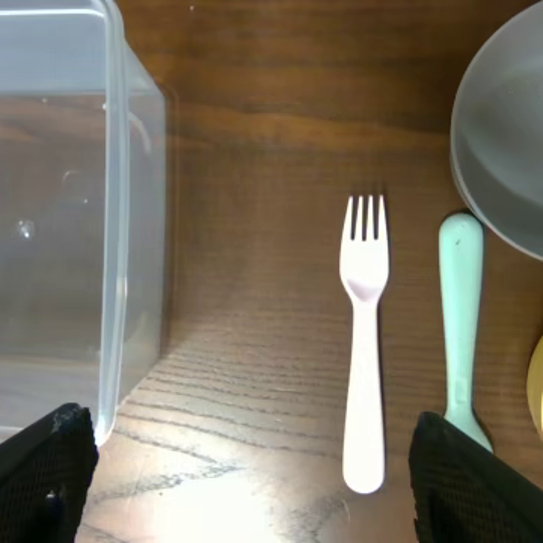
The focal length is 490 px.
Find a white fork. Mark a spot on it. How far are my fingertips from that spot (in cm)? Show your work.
Where the fingertips would meet: pixel (244, 449), depth ≈ 9.5 cm
White fork: pixel (362, 246), depth ≈ 26.4 cm
Ahead = object depth - fingertip depth = 26.4 - 9.5 = 16.9 cm
Right of the fingertips ≈ 6.3 cm
Down from the fingertips ≈ -4.7 cm
Distance = √(ahead² + right² + down²) = √(16.9² + 6.3² + (-4.7)²) = 18.6 cm
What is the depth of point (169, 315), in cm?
28.4
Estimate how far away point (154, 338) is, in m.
0.28
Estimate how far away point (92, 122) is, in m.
0.28
